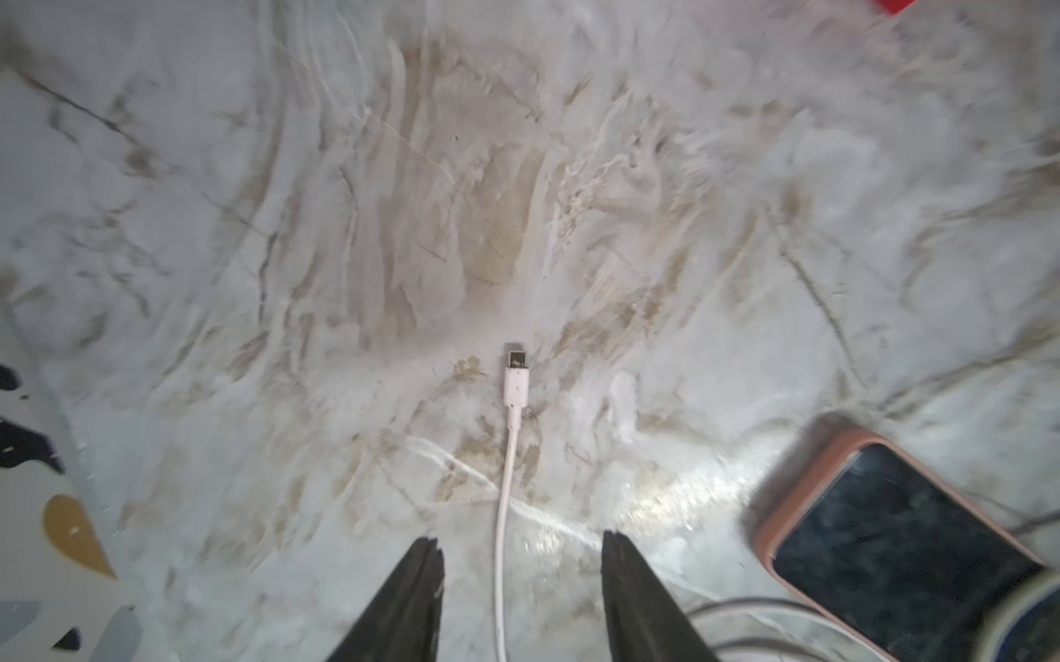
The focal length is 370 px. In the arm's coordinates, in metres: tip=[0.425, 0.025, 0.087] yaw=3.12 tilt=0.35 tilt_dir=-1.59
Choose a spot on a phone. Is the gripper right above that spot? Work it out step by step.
Phone: pixel (874, 541)
Spot straight below the gripper: (524, 442)
Error right in the image ≈ 0.153 m
Error up in the image ≈ -0.040 m
Image right, in the arm's axes = (cos(yaw), sin(yaw)) = (cos(3.12), sin(3.12)) = (-1.000, 0.022)
Image up, in the arm's axes = (-sin(yaw), cos(yaw)) = (-0.022, -1.000)
Move = error right × image right + error up × image up = 0.153 × (-1.000, 0.022) + (-0.040) × (-0.022, -1.000) = (-0.152, 0.043) m
New position = tip + move = (0.425, 0.025) + (-0.152, 0.043) = (0.273, 0.068) m
Distance to move = √((-0.152)² + 0.043²) = 0.158 m
Lined up (within 0.02 m)? 0.158 ≥ 0.02, so no
